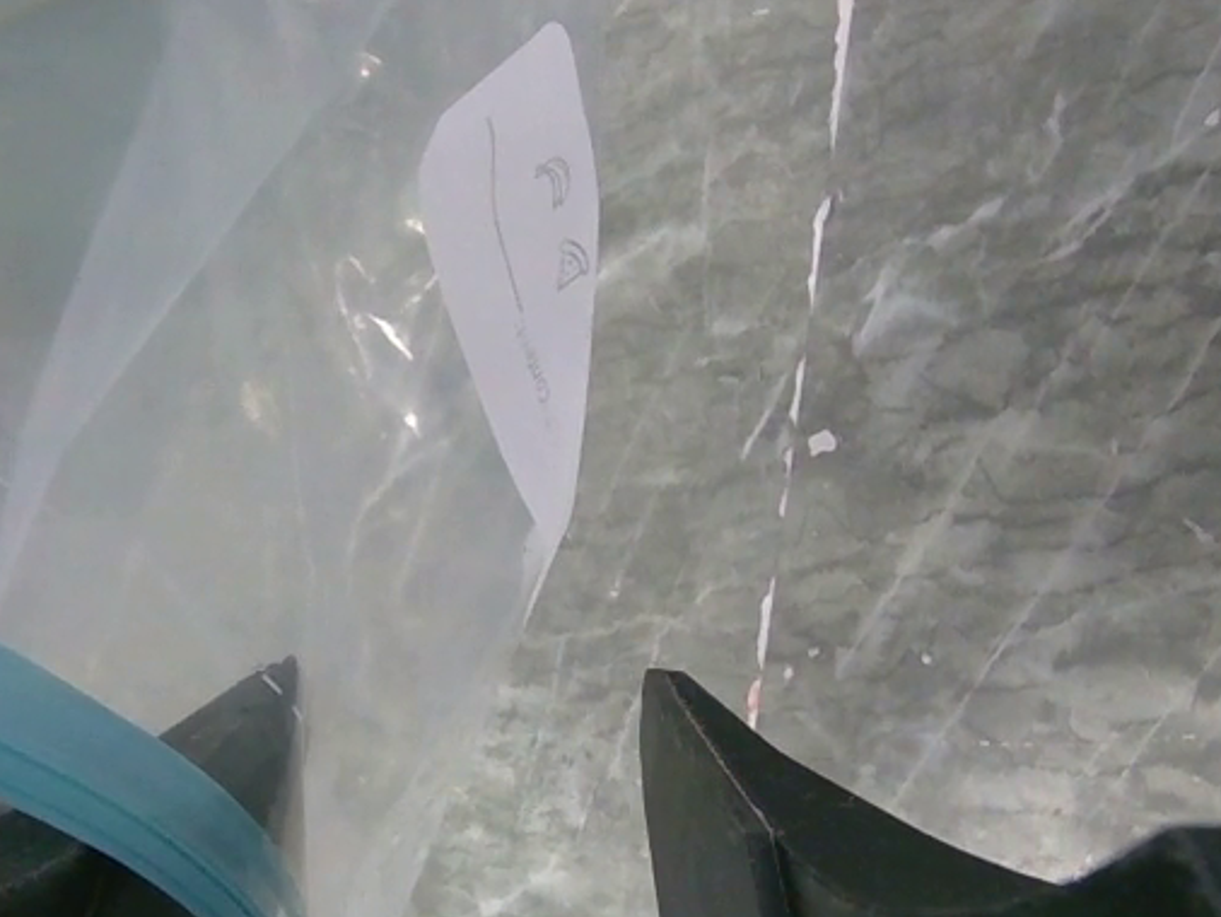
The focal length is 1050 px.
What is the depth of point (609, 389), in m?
0.313
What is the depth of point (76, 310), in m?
0.394
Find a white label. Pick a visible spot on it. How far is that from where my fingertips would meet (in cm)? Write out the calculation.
Where the fingertips would meet: at (472, 692), depth ≈ 14.9 cm
White label: at (505, 177), depth ≈ 32.1 cm
Forward = object depth - fingertip depth = 32.1 - 14.9 = 17.2 cm
Right of the fingertips ≈ 0.3 cm
Down from the fingertips ≈ -13.6 cm
Distance = √(forward² + right² + down²) = √(17.2² + 0.3² + (-13.6)²) = 21.9 cm
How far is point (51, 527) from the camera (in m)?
0.407
